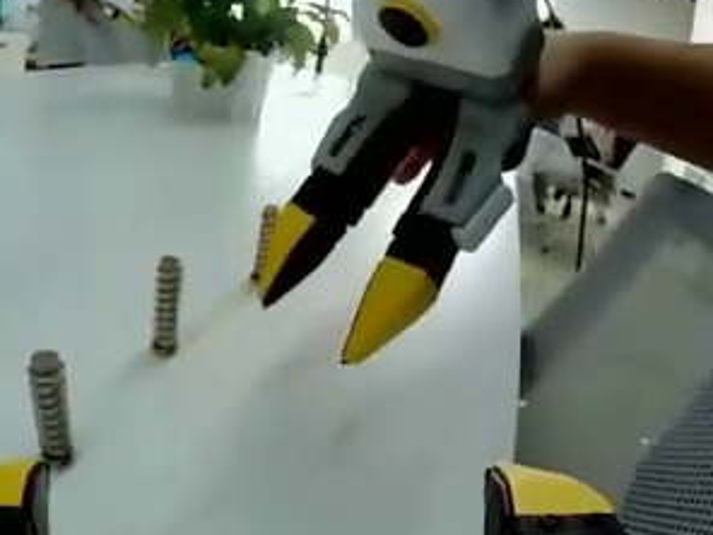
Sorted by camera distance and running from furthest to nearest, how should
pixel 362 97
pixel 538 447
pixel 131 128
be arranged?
pixel 131 128, pixel 538 447, pixel 362 97

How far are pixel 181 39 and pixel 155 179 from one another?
40.5cm

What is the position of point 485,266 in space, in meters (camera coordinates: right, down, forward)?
(0.128, 0.000, 0.496)

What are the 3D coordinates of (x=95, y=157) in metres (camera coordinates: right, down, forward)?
(-0.315, -0.132, 0.552)

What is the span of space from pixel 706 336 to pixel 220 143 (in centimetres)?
65.7

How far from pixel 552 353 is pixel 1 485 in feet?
1.150

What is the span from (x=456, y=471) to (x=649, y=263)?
198 mm

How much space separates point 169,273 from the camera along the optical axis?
25.4 centimetres

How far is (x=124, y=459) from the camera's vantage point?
0.199 metres

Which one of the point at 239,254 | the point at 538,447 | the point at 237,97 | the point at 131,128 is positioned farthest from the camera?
the point at 237,97

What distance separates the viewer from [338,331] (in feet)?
1.112

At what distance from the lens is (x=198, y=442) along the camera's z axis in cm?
22.3

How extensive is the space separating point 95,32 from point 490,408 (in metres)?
1.549

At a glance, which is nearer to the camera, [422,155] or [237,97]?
[422,155]

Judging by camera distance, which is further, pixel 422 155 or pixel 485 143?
pixel 422 155

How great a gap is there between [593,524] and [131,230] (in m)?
0.406

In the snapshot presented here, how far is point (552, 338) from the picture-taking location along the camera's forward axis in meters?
0.366

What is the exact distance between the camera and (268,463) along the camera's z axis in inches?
8.77

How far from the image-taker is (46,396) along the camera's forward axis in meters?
0.173

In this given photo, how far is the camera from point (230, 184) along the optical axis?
557 millimetres

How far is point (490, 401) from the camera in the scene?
0.994ft

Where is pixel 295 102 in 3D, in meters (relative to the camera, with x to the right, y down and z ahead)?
(-0.145, -0.404, 1.201)

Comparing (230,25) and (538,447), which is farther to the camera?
(230,25)
